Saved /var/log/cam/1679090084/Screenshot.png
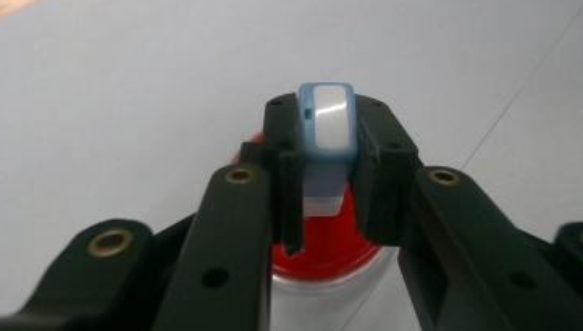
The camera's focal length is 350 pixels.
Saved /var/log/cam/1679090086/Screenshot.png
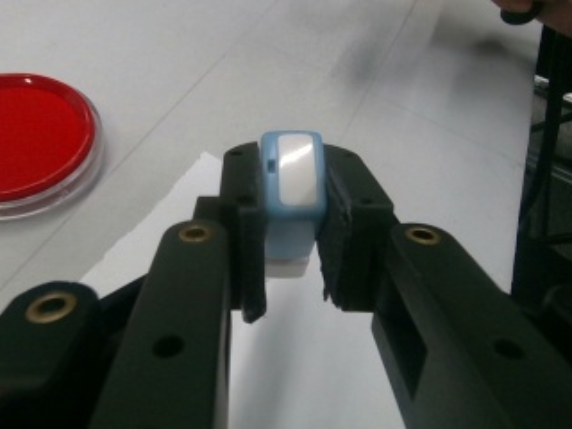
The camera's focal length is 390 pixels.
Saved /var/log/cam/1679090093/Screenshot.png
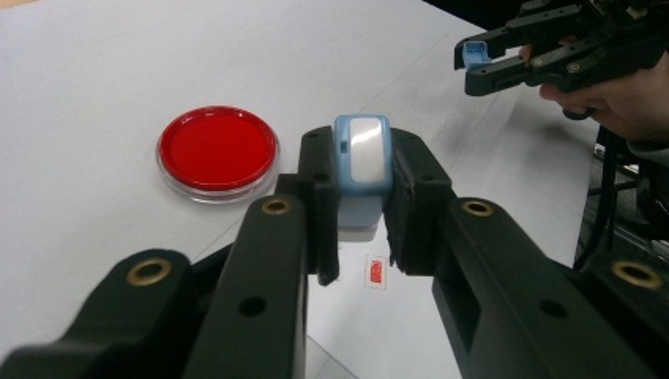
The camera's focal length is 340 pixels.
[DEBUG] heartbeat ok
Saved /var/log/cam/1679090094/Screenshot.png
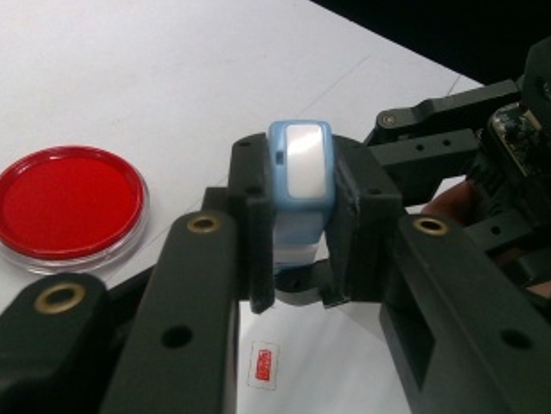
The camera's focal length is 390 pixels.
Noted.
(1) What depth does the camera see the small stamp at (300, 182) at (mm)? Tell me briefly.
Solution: Looks like 99 mm.
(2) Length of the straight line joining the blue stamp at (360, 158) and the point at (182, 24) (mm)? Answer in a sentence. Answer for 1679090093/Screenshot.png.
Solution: I'd say 320 mm.
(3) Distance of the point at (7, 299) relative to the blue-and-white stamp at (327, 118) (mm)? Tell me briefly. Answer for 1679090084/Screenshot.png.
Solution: Looks like 156 mm.
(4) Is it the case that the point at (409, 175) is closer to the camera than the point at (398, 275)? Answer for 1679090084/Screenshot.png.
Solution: Yes
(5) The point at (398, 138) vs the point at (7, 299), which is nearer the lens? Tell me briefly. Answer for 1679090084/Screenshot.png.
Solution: The point at (398, 138), it seems.
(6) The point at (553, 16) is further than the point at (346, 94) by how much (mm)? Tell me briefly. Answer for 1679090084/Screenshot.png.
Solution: 127 mm more distance.
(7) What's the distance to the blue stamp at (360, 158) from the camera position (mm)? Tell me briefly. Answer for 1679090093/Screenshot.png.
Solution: Somewhere near 100 mm.
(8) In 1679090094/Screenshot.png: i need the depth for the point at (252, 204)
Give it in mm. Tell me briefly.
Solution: Estimated at 83 mm.
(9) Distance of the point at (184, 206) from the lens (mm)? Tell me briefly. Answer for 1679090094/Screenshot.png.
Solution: Close to 233 mm.
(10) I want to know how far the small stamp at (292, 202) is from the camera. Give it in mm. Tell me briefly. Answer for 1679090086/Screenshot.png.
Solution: Looks like 93 mm.
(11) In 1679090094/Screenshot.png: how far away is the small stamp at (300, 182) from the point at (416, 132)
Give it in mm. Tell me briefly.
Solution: About 75 mm apart.
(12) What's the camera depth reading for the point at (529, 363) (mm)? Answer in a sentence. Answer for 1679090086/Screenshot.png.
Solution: The camera is 50 mm from the point at (529, 363).
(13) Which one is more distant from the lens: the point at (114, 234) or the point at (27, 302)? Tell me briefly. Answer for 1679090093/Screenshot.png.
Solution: The point at (114, 234), by depth.
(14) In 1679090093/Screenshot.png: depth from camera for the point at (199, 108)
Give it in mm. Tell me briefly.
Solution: Roughly 268 mm from the viewpoint.
